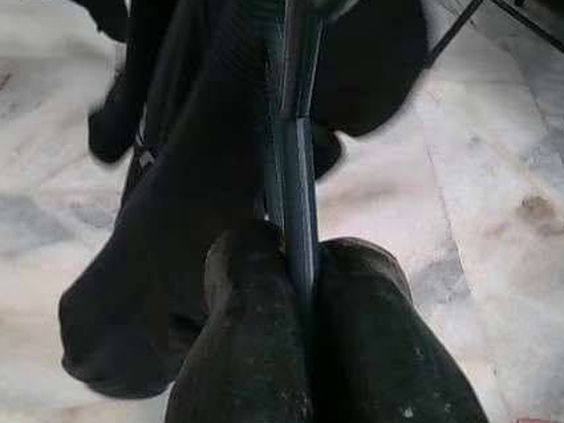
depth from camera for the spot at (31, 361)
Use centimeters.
76.9 cm
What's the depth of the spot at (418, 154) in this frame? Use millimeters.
1149 mm
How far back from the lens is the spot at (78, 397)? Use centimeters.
76.1 cm
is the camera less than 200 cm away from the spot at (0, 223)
Yes
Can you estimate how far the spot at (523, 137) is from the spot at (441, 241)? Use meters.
0.385 m
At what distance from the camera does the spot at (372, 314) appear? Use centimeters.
6.5 cm
